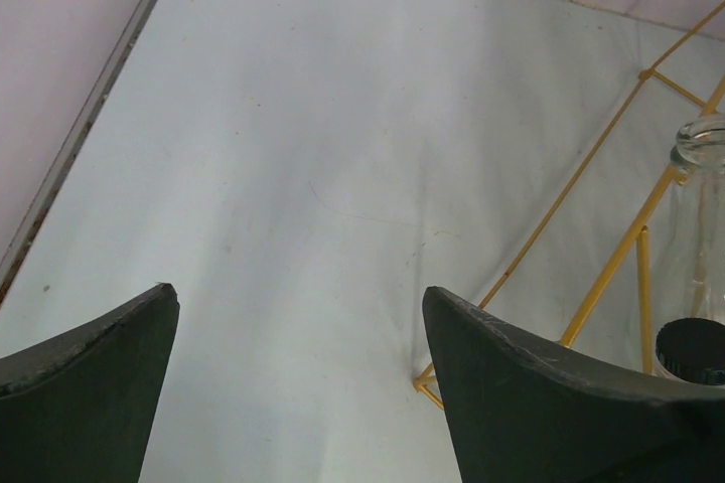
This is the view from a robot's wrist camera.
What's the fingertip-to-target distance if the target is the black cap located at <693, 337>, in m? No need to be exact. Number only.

0.18

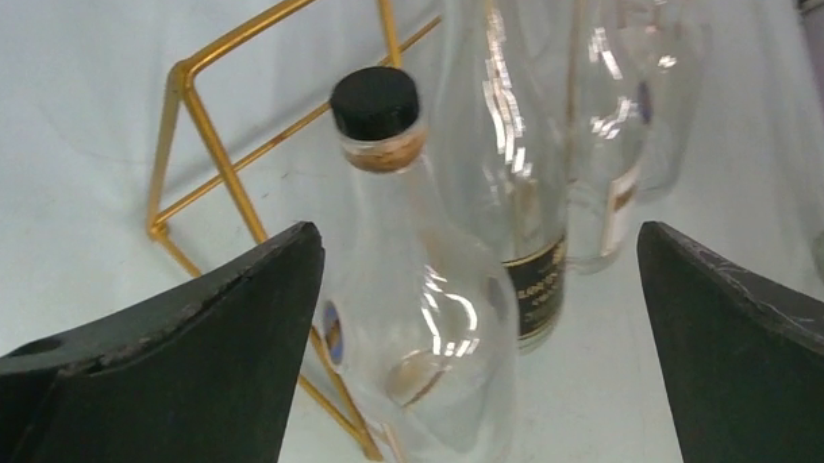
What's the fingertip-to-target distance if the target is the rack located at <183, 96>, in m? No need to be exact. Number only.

0.10

